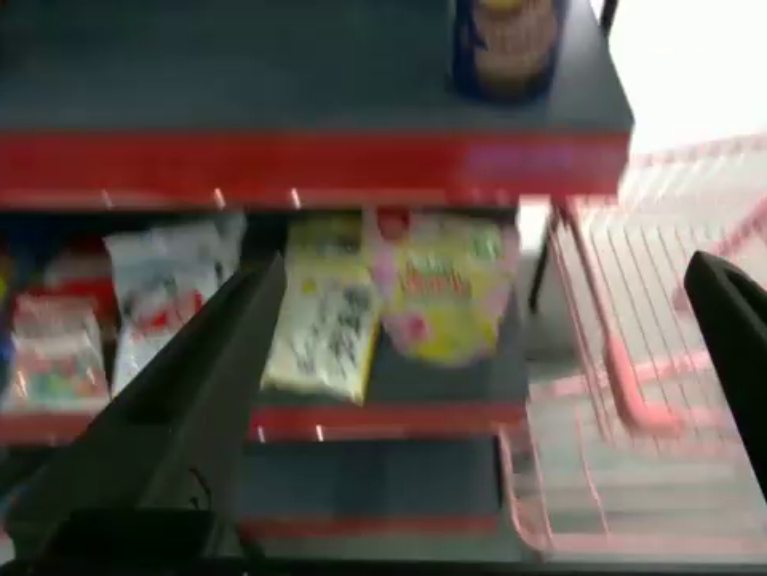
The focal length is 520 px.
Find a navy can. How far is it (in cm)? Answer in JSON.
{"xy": [510, 39], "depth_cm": 26.5}
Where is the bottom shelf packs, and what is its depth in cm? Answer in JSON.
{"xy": [333, 312], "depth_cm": 67.9}
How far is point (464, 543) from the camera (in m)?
1.065
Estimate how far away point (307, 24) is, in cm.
35.8
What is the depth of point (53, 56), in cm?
33.1
